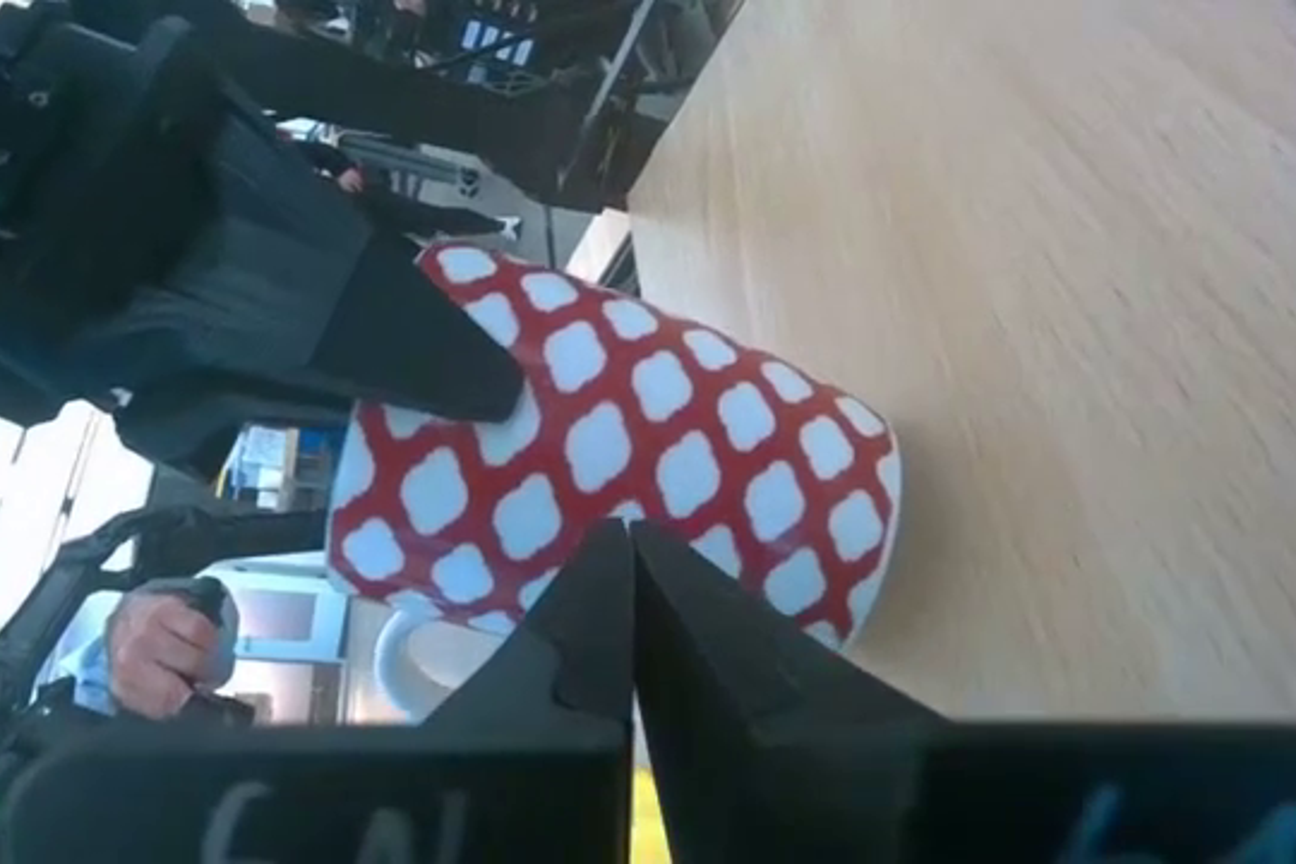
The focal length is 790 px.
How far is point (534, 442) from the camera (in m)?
0.15
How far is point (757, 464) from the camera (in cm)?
15.8
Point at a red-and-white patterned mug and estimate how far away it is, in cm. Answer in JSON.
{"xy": [670, 430], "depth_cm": 15.5}
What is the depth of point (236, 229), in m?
0.14
